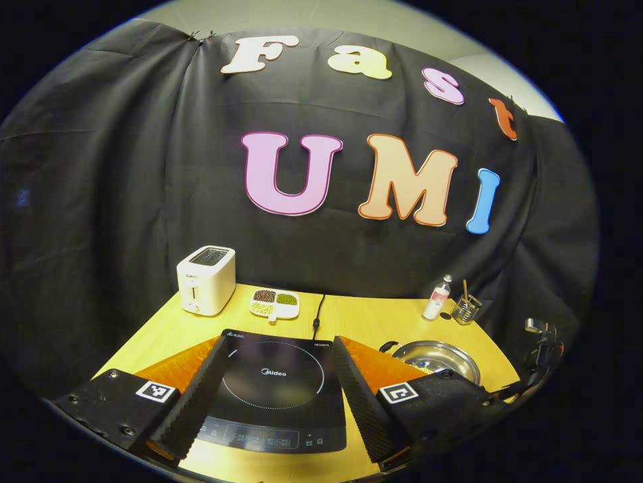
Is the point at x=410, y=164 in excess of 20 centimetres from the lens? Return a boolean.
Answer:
true
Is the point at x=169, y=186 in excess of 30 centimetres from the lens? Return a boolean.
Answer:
true
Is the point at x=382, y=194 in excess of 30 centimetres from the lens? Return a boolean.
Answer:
true
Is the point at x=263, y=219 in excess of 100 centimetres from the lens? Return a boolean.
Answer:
false
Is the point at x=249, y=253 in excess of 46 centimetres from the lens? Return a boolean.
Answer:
true
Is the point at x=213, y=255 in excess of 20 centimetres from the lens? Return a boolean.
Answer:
true
